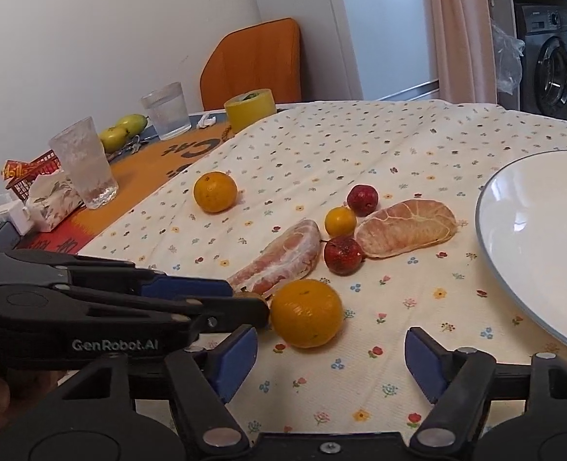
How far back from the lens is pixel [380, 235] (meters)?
Roughly 0.244 m.
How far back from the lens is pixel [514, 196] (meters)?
Roughly 0.214 m.
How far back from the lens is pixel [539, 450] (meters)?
Roughly 0.040 m.
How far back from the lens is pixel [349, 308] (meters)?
Roughly 0.217 m.
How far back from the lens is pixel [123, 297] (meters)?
Roughly 0.142 m.
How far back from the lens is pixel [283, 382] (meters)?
Roughly 0.186 m.
